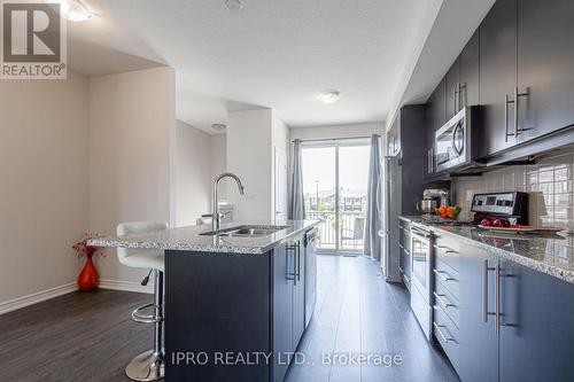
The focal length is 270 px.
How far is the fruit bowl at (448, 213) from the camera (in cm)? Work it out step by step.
Opposite edges: (435, 211), (460, 212)
Physical size ≈ 23.7 cm
Size in pixels = √((460 − 435)² + (212 − 211)²) = 25 px
Distance = focal length × physical size ÷ size in pixels = 270 × 23.7 ÷ 25 = 256.0 cm
